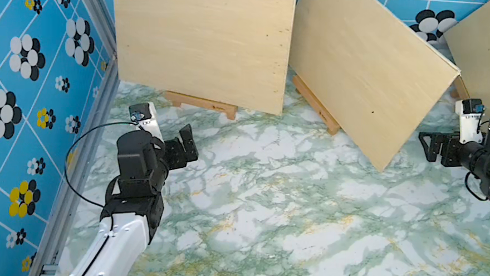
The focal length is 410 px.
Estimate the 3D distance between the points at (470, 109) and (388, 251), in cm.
34.0
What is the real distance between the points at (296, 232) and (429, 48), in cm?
47.1
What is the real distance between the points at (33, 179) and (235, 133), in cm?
45.3
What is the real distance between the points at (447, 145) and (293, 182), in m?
0.35
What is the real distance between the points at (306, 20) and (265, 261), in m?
0.56
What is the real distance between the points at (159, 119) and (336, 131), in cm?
46.1
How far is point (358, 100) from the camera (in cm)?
93.9
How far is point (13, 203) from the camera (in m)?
0.83
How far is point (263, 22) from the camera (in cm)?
89.4
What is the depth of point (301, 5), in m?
1.04
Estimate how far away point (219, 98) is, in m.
1.04
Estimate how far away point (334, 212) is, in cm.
91.3
